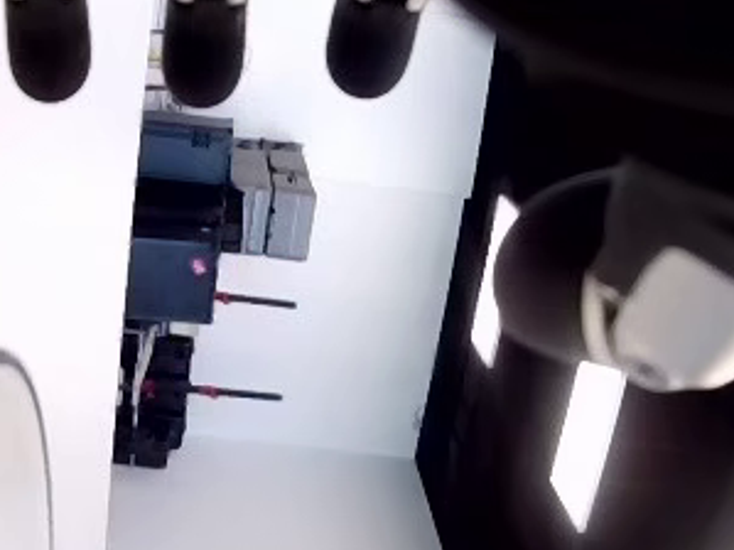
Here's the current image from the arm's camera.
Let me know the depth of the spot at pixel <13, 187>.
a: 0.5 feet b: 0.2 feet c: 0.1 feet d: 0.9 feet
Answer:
d: 0.9 feet
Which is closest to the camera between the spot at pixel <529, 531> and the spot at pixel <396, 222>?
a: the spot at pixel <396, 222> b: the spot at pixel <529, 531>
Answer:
b: the spot at pixel <529, 531>
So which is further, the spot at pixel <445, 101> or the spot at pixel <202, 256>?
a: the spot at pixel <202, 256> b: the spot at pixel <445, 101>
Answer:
b: the spot at pixel <445, 101>
